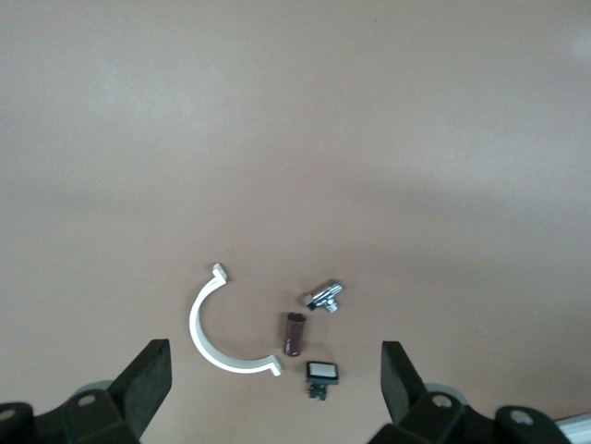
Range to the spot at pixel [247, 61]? I'd estimate 479 mm.
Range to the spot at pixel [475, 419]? I'd estimate 105 mm.
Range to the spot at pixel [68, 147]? I'd estimate 494 mm.
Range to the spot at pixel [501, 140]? I'd estimate 514 mm.
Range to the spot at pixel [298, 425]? I'd estimate 604 mm.
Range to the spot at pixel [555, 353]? I'd estimate 595 mm.
